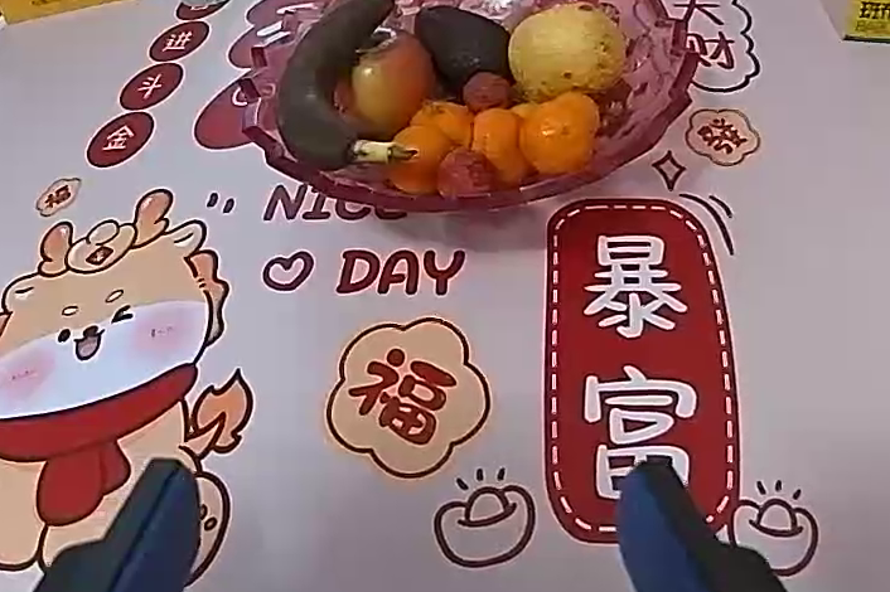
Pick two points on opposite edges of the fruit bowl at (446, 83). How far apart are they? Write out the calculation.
Physical span ≈ 26.4 cm
Edge pixels: (249, 106), (694, 56)
Apparent span = √((694 − 249)² + (106 − 56)²) = 448 px
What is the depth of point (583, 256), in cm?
42.0
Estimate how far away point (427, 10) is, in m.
0.502
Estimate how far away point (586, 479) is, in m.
0.335
